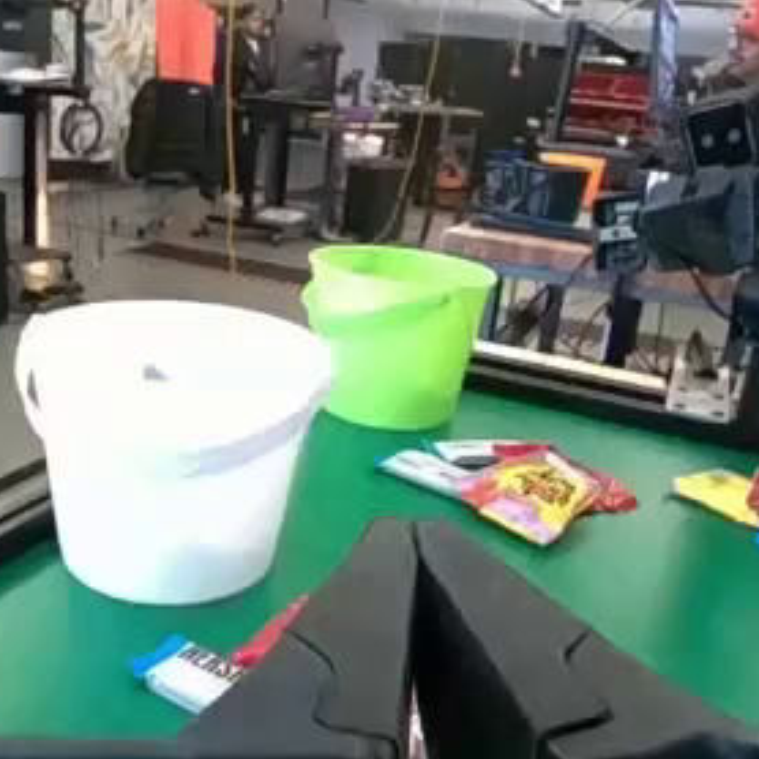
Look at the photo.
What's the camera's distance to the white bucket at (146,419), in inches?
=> 14.7 inches
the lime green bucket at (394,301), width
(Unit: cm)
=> 12.3 centimeters
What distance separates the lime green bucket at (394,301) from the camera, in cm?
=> 63.4 centimeters
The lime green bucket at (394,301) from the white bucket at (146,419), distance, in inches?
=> 11.8 inches
